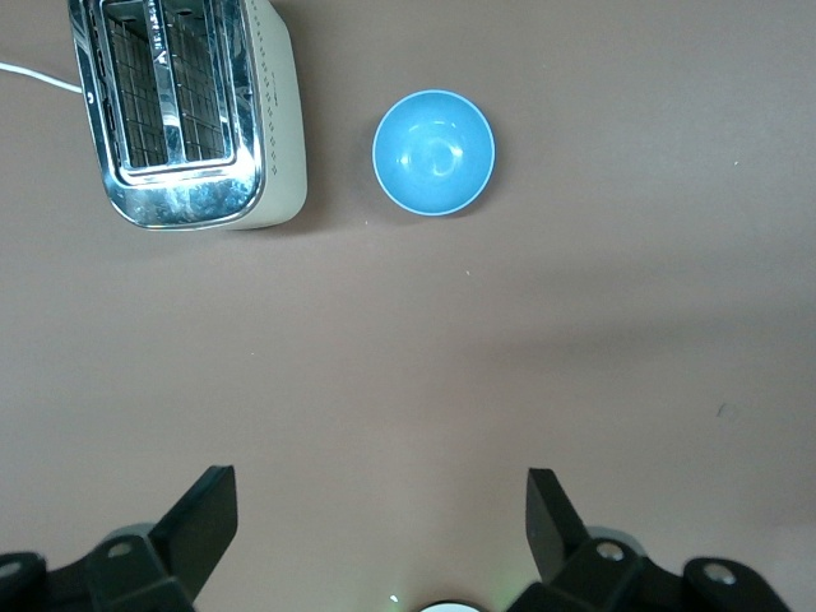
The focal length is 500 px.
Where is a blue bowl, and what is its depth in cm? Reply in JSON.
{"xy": [435, 147], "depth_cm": 57.6}
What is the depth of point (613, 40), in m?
0.561
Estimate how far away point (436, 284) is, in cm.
61.5
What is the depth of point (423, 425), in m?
0.644
